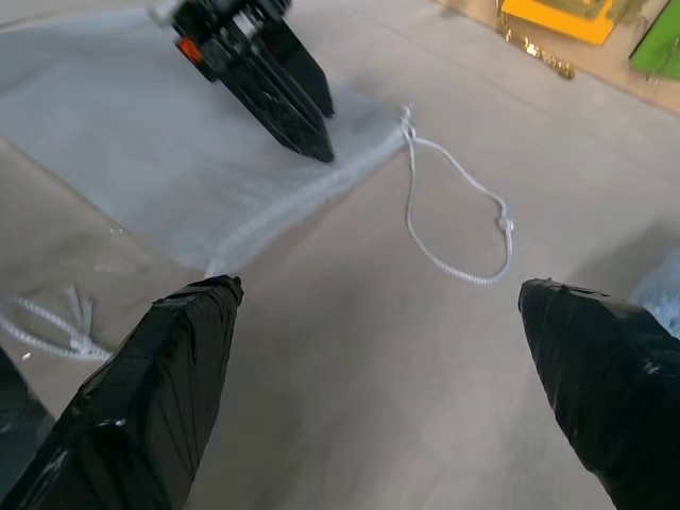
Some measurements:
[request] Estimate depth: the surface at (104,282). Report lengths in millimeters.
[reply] 188 mm
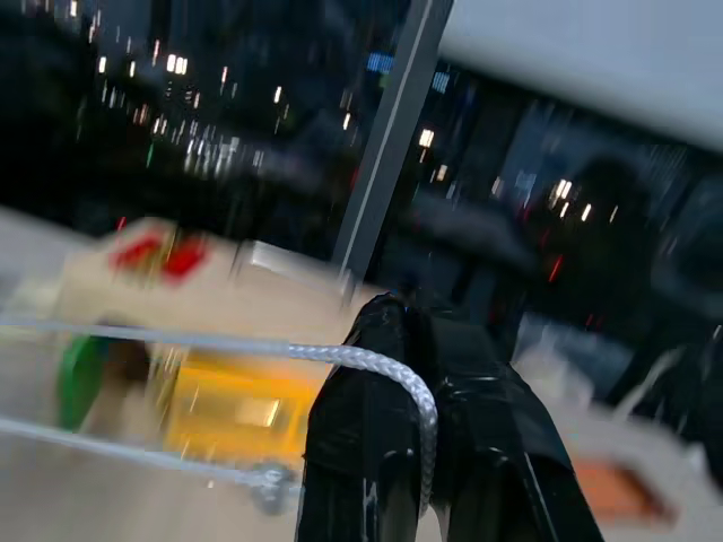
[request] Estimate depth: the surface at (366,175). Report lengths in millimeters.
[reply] 925 mm
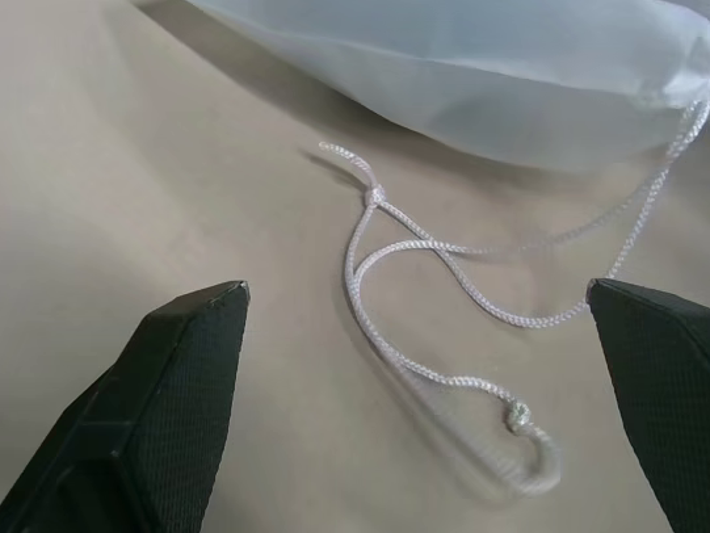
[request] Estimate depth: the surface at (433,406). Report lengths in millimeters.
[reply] 149 mm
